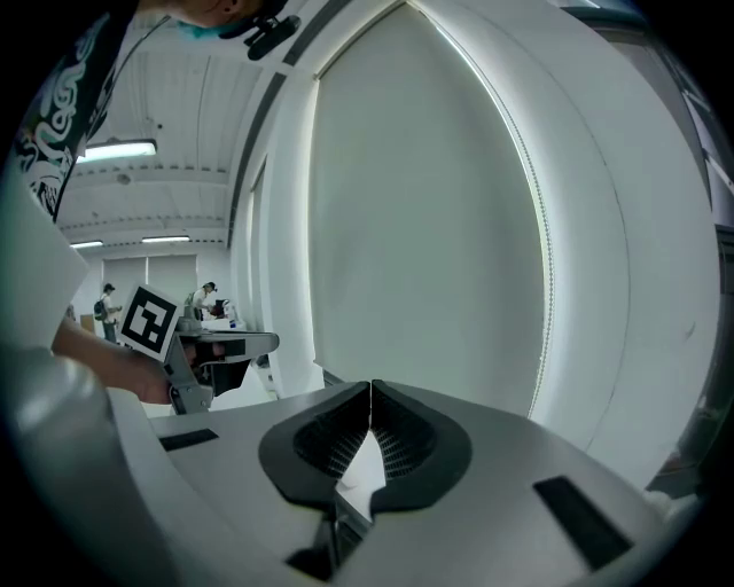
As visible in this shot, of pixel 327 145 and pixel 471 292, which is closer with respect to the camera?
pixel 471 292

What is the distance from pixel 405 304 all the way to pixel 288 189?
2.363ft

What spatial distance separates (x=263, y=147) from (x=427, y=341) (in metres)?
2.246

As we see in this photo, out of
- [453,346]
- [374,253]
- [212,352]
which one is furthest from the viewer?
[374,253]

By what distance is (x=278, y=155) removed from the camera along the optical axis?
633mm

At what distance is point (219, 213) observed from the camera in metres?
2.681

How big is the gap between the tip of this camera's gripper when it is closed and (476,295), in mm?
274

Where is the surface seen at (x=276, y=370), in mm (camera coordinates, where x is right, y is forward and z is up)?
(-415, 706, -360)

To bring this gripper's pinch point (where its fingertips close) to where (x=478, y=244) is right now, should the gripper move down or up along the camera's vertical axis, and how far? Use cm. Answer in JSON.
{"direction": "up", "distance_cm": 13.9}

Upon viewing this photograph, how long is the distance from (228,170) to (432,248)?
300.9 cm

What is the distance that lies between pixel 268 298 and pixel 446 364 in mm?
678

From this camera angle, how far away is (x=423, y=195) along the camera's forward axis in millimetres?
342

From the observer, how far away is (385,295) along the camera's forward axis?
43.8cm

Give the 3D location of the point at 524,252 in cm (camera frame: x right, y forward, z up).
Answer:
(25.3, 21.9, 6.4)

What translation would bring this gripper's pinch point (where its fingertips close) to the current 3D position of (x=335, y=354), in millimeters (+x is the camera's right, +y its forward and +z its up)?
(-113, 522, -182)

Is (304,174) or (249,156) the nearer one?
(304,174)

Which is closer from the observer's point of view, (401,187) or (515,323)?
(515,323)

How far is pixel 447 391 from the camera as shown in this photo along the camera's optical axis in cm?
32.0

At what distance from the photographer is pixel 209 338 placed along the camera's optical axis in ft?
0.512

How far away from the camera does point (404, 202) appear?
379 mm

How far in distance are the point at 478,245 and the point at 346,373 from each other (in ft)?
1.825

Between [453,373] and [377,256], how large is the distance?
33.0 centimetres

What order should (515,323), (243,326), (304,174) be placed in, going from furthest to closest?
(243,326) → (304,174) → (515,323)

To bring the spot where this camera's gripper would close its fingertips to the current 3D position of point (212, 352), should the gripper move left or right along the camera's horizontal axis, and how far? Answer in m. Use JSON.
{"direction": "left", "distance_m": 0.175}

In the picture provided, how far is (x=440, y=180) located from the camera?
30.9 cm

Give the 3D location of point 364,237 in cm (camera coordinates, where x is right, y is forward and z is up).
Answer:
(-0.9, 48.4, 15.8)

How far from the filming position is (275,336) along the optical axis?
9.10 inches
